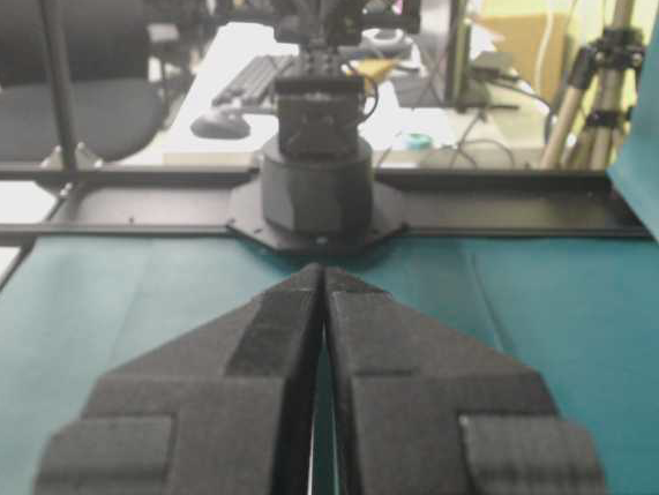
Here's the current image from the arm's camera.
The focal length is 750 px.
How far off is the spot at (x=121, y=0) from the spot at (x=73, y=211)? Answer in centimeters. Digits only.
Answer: 109.8
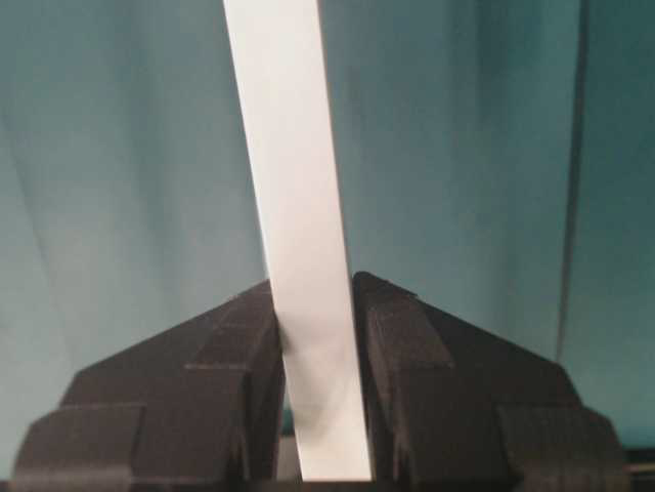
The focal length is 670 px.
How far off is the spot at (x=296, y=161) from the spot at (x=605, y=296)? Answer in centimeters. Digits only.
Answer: 32.1
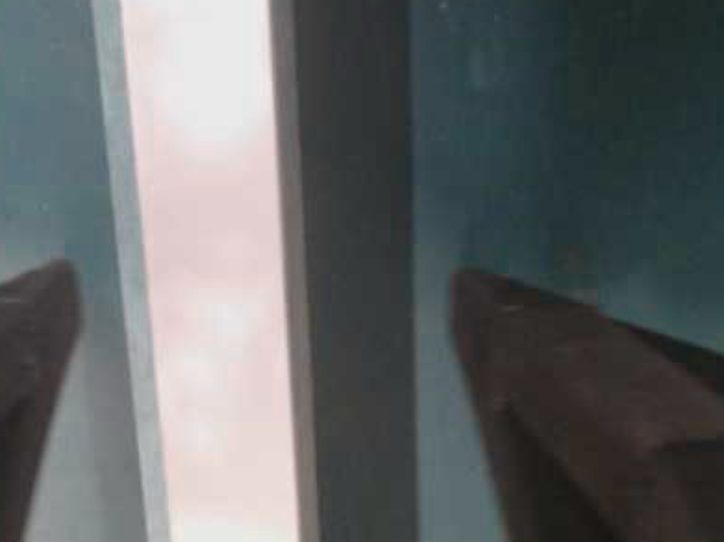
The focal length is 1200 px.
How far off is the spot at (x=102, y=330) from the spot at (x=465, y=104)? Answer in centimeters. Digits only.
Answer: 6.3
